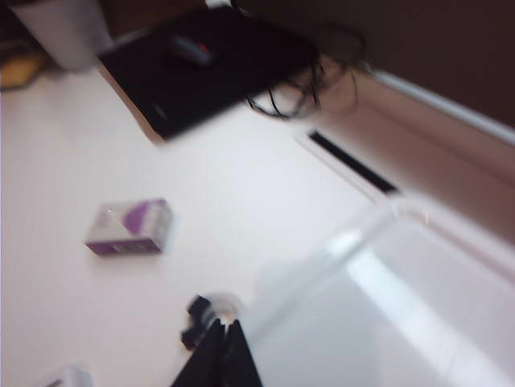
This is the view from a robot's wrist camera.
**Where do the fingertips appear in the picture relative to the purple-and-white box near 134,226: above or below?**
Below.

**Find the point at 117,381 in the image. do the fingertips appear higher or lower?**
Higher.

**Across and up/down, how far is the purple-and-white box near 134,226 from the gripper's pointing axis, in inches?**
Left: 4.9 in / down: 5.6 in.

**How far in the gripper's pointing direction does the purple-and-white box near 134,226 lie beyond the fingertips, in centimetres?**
~23.4 cm.

